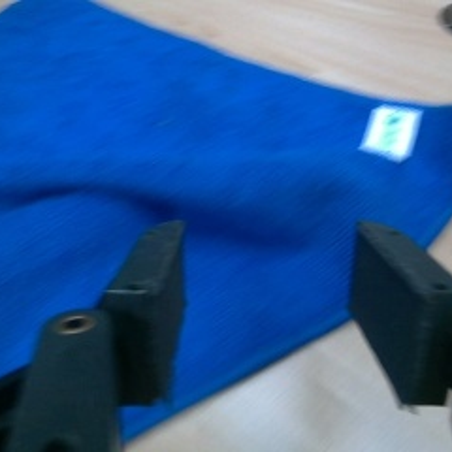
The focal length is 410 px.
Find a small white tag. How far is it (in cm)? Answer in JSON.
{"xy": [392, 130], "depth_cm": 20.3}
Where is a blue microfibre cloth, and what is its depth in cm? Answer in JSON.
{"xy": [81, 130], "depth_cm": 21.3}
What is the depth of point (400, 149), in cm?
19.7
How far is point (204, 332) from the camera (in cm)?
15.2
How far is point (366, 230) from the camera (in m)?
0.092
